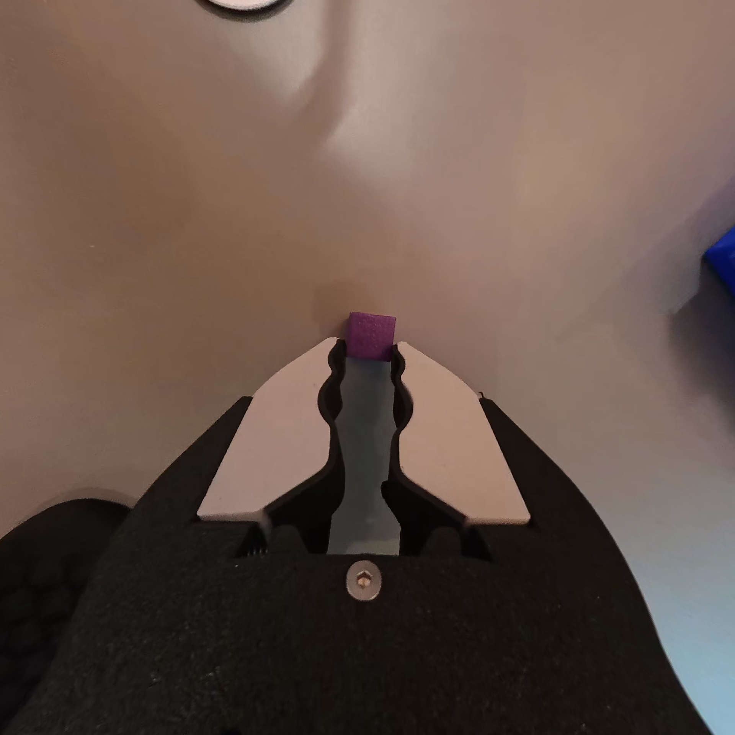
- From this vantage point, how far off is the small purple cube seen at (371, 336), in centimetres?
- 13.4 centimetres
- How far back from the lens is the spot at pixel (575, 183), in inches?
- 6.0 inches
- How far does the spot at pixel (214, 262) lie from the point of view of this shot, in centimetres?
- 14.8 centimetres
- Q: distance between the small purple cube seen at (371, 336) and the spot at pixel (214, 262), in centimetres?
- 8.4 centimetres
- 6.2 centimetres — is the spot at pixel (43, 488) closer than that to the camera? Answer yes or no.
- no
